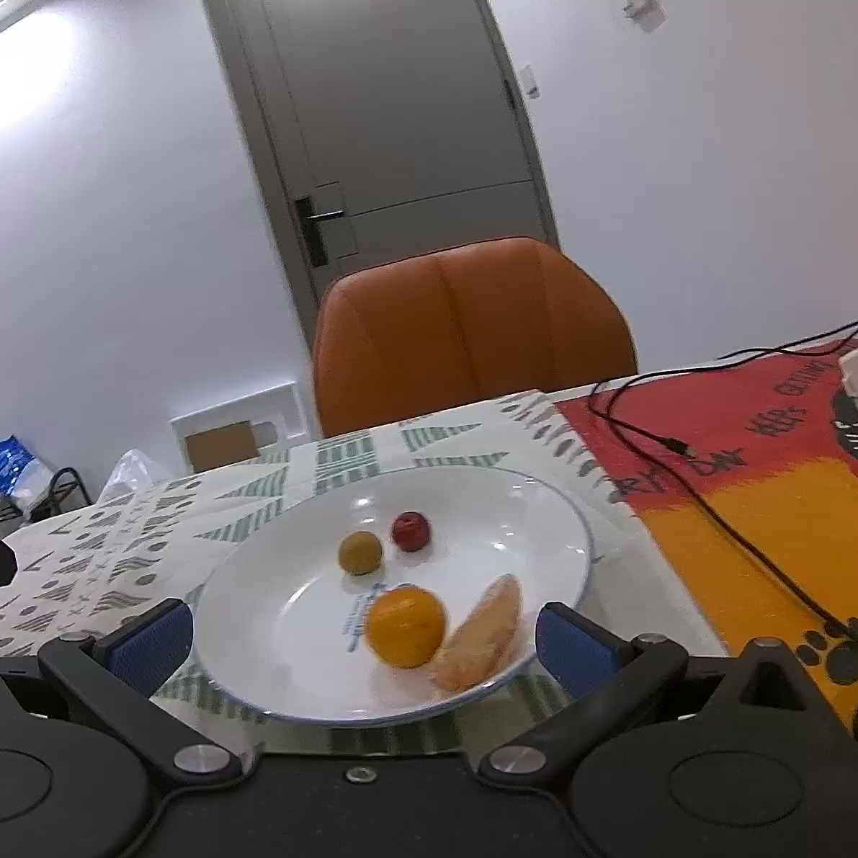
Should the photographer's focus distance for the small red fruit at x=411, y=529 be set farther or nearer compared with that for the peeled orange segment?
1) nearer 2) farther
2
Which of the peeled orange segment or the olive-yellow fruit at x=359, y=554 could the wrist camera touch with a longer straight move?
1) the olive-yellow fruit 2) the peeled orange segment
1
